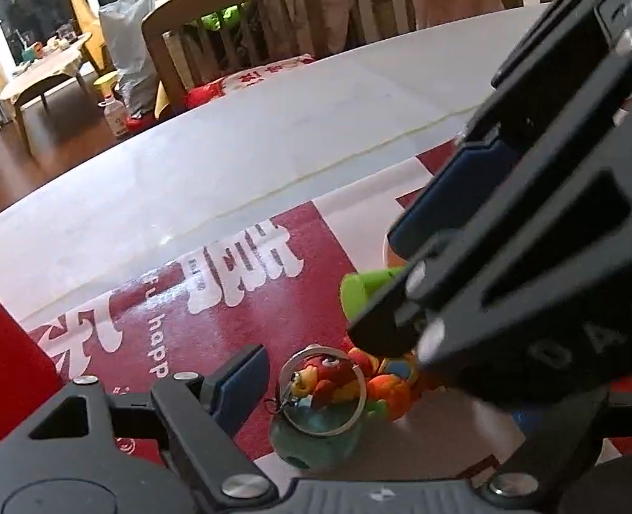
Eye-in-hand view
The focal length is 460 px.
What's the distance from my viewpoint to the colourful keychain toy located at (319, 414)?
135mm from the camera.
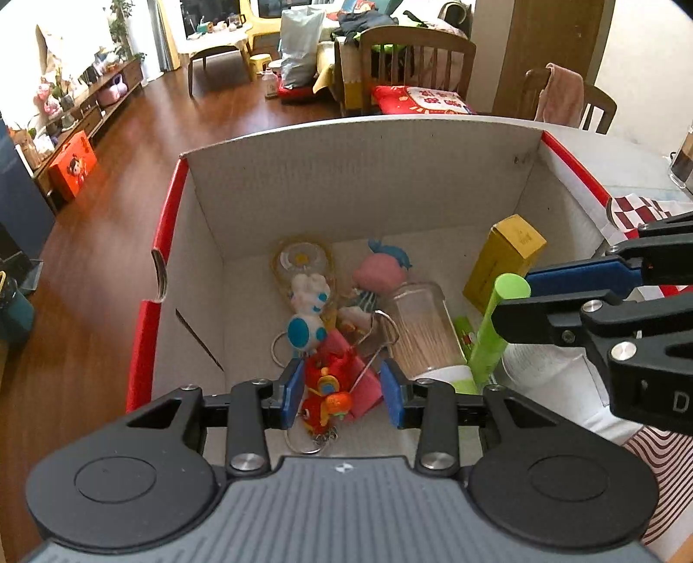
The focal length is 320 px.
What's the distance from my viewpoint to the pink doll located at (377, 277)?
219mm from the camera.
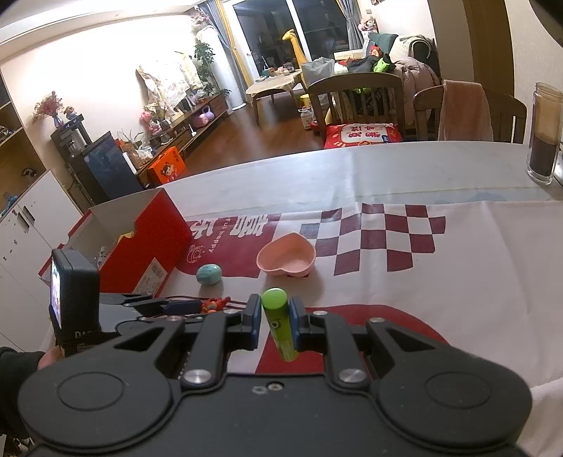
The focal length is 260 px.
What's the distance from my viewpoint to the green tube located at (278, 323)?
130mm from the camera.
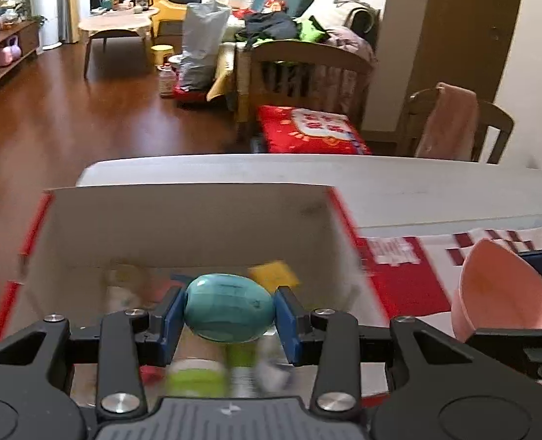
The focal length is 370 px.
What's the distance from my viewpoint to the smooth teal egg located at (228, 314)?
136mm from the camera.
